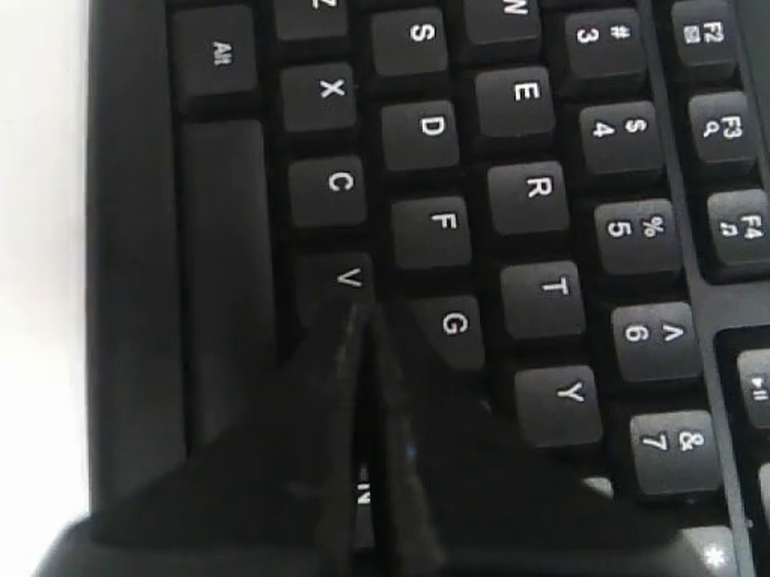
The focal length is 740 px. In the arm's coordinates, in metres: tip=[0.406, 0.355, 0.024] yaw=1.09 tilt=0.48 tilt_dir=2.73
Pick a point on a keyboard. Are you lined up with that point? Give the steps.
Keyboard: pixel (478, 83)
Spot straight below the gripper: (366, 380)
Offset right in the picture ≈ 0.021 m
Offset up in the picture ≈ 0.056 m
Picture right, in the arm's axes = (cos(yaw), sin(yaw)) = (cos(1.09), sin(1.09)) = (0.462, 0.887)
Picture up, in the arm's axes = (-sin(yaw), cos(yaw)) = (-0.887, 0.462)
Move = offset right · picture right + offset up · picture up = 0.021 · (0.462, 0.887) + 0.056 · (-0.887, 0.462) = (-0.040, 0.044) m
Goal = tip + move = (0.406, 0.355) + (-0.040, 0.044) = (0.366, 0.399) m
Length of the move = √((-0.040)² + 0.044²) = 0.059 m
Lined up (within 0.02 m)? 0.059 ≥ 0.02, so no
